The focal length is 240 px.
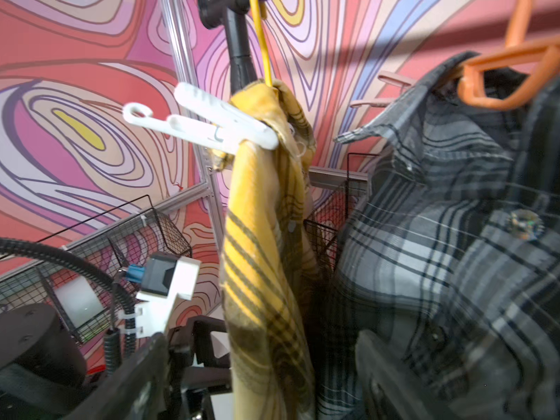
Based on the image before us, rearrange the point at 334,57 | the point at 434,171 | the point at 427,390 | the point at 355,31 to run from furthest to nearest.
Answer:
the point at 334,57, the point at 355,31, the point at 434,171, the point at 427,390

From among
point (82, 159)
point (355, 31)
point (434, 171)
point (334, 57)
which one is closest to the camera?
point (434, 171)

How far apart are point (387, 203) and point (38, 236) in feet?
1.99

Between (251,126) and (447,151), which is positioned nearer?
(251,126)

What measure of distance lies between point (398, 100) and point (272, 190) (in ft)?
0.35

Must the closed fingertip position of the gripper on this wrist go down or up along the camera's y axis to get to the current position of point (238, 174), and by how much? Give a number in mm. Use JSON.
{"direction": "up", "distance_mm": 69}

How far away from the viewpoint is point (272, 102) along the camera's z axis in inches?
5.97

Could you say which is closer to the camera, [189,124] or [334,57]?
[189,124]

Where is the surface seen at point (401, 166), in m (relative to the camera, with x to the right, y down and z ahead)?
(0.078, -0.026, 0.158)

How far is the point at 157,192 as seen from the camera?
1.963 feet

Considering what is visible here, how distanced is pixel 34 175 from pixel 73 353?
40.7cm

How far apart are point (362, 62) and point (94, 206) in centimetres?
59.2

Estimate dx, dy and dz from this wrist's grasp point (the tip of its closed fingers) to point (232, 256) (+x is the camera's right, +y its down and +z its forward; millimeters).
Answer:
(-23, -29, 23)

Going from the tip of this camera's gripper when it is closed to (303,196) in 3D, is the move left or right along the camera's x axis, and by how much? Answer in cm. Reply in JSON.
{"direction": "right", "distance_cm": 1.9}

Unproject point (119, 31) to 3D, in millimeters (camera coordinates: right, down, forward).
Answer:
(-336, -349, 467)

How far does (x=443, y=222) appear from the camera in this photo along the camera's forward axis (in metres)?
0.15

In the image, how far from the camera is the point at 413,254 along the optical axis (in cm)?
16.2

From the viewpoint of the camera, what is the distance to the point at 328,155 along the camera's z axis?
0.48m

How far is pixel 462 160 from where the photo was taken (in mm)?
149

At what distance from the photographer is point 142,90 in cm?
52.2

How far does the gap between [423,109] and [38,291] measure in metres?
0.66

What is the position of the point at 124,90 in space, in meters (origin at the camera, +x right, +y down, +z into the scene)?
(-0.344, -0.247, 0.493)

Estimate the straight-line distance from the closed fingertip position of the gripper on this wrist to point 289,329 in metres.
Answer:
0.04

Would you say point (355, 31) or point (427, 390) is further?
point (355, 31)

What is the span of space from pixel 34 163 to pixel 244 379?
1.788 ft

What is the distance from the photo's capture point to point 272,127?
0.14 metres

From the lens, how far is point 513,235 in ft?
0.41
